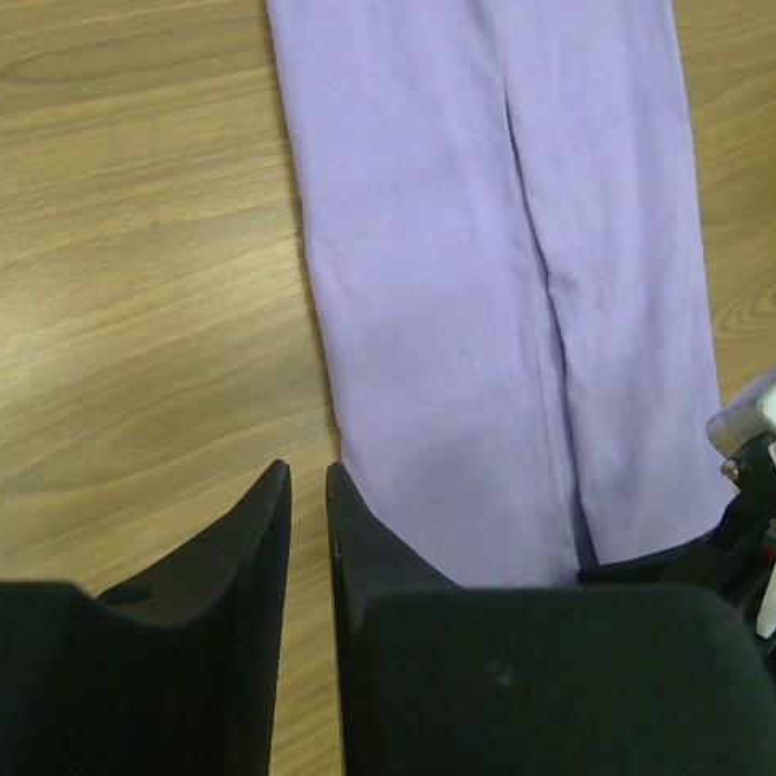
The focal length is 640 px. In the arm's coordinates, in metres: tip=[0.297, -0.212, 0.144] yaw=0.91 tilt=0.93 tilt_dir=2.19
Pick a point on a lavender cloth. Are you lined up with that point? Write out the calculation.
Lavender cloth: pixel (492, 149)
Going straight down, the gripper lands at: (209, 442)
Error right in the image ≈ 0.137 m
Error up in the image ≈ 0.140 m
Image right, in the arm's axes = (cos(yaw), sin(yaw)) = (cos(0.91), sin(0.91)) = (0.614, 0.790)
Image up, in the arm's axes = (-sin(yaw), cos(yaw)) = (-0.790, 0.614)
Move = error right · image right + error up · image up = 0.137 · (0.614, 0.790) + 0.140 · (-0.790, 0.614) = (-0.026, 0.194) m
Target = tip + move = (0.297, -0.212) + (-0.026, 0.194) = (0.271, -0.018) m
Length of the move = √((-0.026)² + 0.194²) = 0.196 m
Lined up (within 0.02 m)? 0.196 ≥ 0.02, so no
